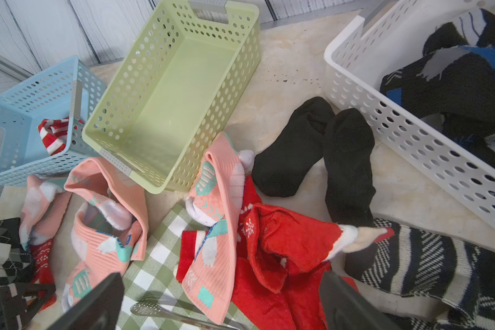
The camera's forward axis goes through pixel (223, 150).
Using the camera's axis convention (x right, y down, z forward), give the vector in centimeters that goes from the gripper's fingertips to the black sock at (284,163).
(8.9, -4.8, 20.0)
